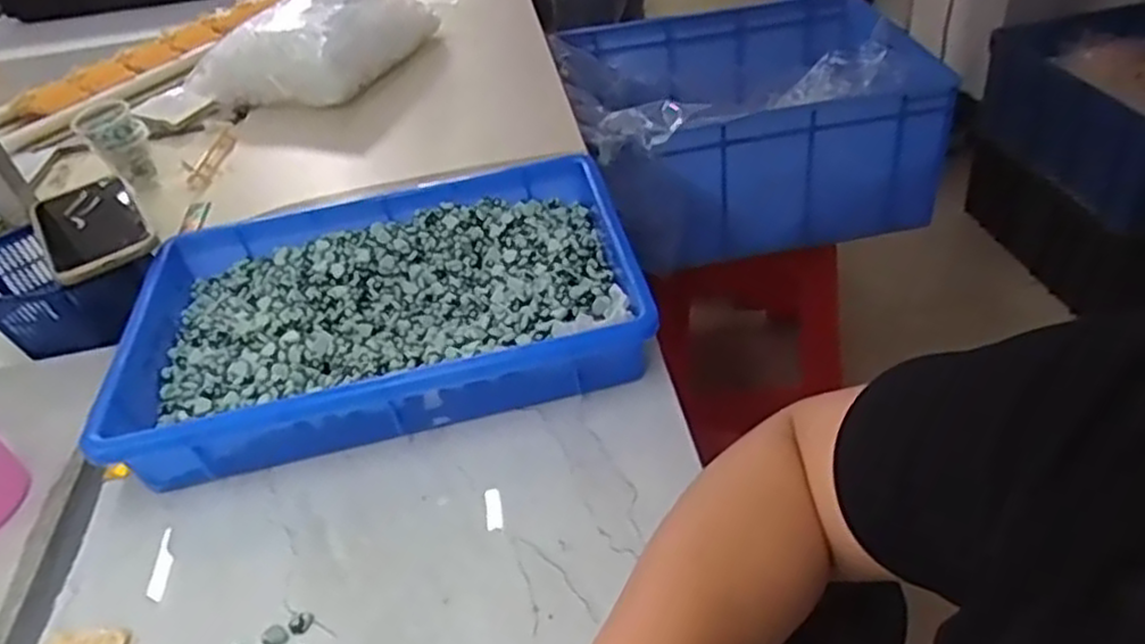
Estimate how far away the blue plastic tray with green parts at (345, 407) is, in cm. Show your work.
Edge pixels: (79, 444), (658, 309)
Real size ≈ 46.3 cm
Apparent size = √((658 − 79)² + (444 − 309)²) = 595 px
Focal length ≈ 770 px
Distance from the camera = focal length × real size / apparent size = 770 × 46.3 / 595 = 59.9 cm
